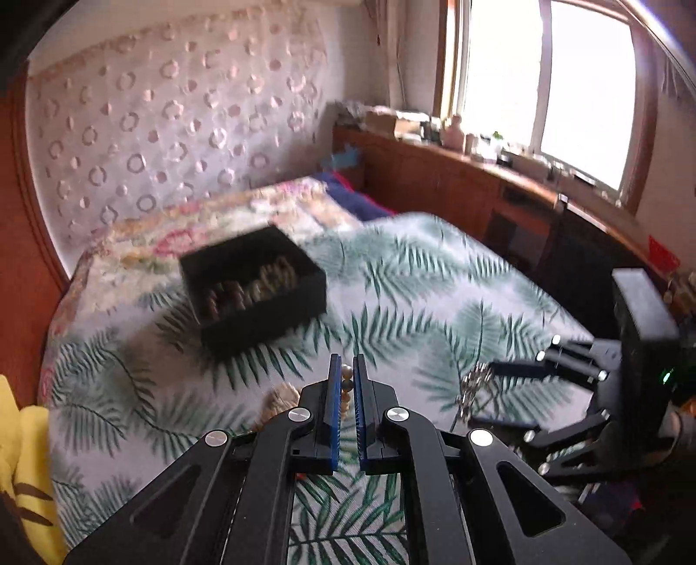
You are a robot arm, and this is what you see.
how far away is the spot at pixel column 296, row 177 from the camera in this shot
I need it in cm. A rough figure will do.

205 cm

How far does the camera sit from the spot at pixel column 505, row 197 (cm)? A rough figure will do.

108 cm

Checking: how far is the spot at pixel column 454, row 277 from the spot at pixel column 498, row 408 (cm)? A rough figure will do.

19 cm

What distance is the spot at pixel column 479, row 331 from the camera at (cm)? A rough figure will do.

28 cm

how far between the spot at pixel column 296, row 177 and the spot at pixel column 237, row 117
I need it in cm. A rough figure will do.

73 cm

Tell me how far into the scene the spot at pixel column 466, row 355 sits, measured from the camera. I need it in cm. A rough figure will do.

25 cm

How long would a straight line from the spot at pixel column 466, row 355 to the spot at pixel column 479, row 331 be (cm)? A rough figure will do.

4 cm

Estimate depth: the spot at pixel column 237, row 117. I need it in cm. A rough figure will do.

150 cm

